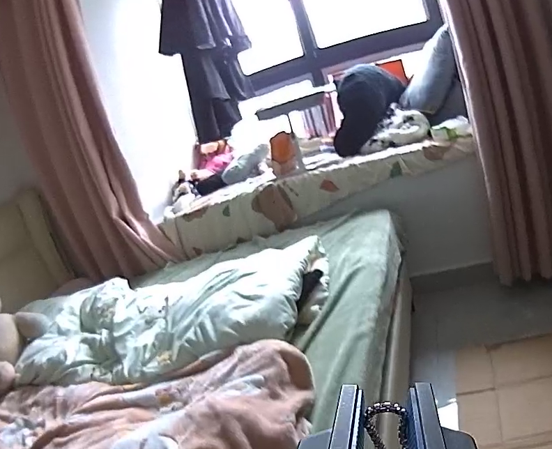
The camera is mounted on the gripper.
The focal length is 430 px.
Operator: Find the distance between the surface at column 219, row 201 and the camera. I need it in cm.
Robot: approximately 198.9 cm
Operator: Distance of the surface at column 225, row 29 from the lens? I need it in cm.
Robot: approximately 209.5 cm
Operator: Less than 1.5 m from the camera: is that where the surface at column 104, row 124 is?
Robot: no
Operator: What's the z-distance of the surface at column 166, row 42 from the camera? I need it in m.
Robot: approximately 1.980 m
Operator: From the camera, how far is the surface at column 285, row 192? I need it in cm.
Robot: approximately 185.1 cm
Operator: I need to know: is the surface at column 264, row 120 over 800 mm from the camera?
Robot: yes
